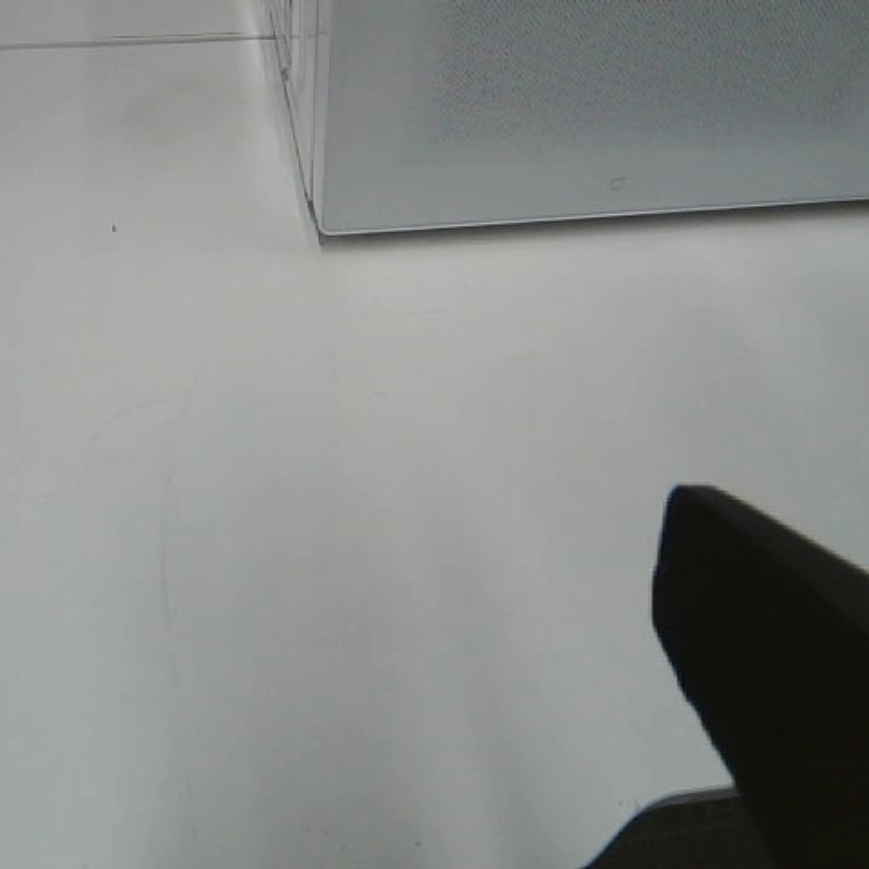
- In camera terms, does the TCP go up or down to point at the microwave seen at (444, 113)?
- Up
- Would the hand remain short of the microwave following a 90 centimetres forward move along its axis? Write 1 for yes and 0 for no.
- 0
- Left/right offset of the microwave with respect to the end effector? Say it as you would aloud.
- Right: eight centimetres
